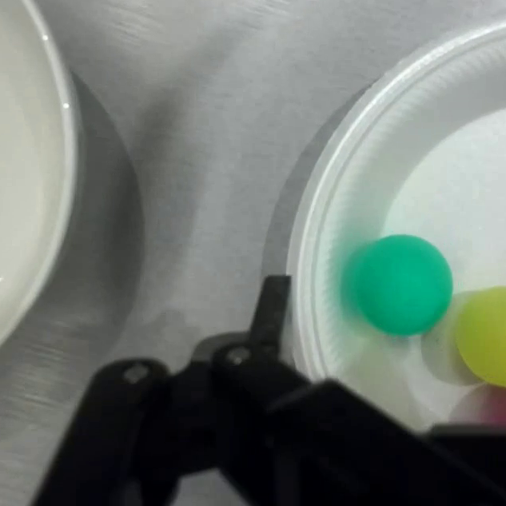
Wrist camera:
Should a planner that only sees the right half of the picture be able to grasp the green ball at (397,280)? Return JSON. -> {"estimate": "yes"}
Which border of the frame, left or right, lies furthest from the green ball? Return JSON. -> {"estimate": "left"}
